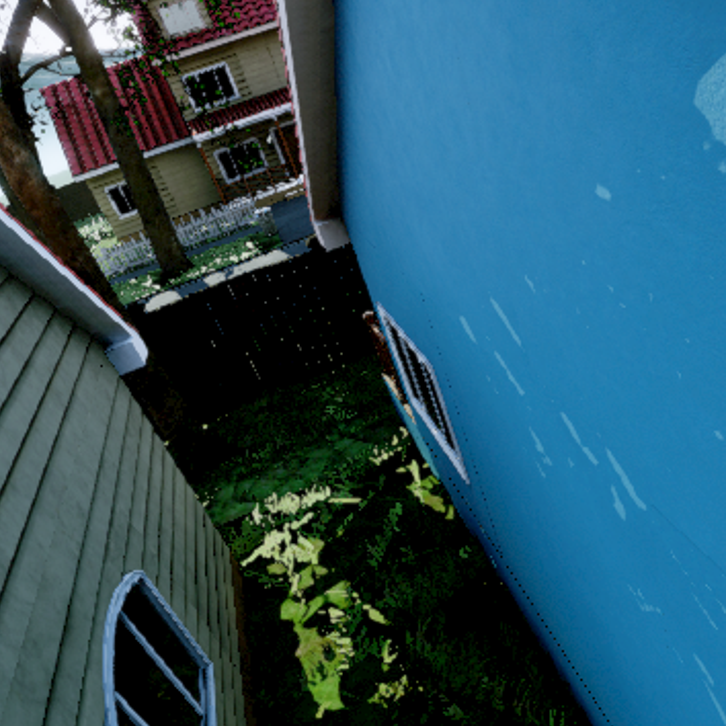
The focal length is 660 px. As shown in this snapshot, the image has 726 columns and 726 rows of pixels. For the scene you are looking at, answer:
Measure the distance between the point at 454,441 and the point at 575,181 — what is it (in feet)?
14.5

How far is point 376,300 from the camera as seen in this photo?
787cm

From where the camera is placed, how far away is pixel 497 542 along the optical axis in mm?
6294

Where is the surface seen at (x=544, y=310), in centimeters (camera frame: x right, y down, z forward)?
(77, -21, 272)

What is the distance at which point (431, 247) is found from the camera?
13.8ft

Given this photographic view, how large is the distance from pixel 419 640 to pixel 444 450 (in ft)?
6.79

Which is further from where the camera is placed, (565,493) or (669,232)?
(565,493)

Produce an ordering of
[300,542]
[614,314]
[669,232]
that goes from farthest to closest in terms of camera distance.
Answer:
[300,542] > [614,314] > [669,232]

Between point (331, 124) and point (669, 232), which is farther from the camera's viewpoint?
point (331, 124)

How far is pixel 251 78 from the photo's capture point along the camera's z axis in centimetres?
3030

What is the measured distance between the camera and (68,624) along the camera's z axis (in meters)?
4.12

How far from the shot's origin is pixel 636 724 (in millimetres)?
3786

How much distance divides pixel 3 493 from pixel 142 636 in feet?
5.38

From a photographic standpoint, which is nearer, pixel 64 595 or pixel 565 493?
pixel 565 493

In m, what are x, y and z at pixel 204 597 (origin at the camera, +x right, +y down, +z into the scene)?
(-1.62, 2.47, 6.83)

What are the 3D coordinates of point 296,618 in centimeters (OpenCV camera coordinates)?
(-78, 313, 784)

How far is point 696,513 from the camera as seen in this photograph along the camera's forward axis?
2040 mm

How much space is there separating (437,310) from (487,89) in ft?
7.83

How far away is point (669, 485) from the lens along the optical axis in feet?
7.08

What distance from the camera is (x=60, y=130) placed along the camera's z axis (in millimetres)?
31464

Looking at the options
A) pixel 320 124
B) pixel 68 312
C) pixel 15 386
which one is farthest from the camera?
pixel 68 312

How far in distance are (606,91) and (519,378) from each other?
1886 millimetres

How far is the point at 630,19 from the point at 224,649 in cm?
669
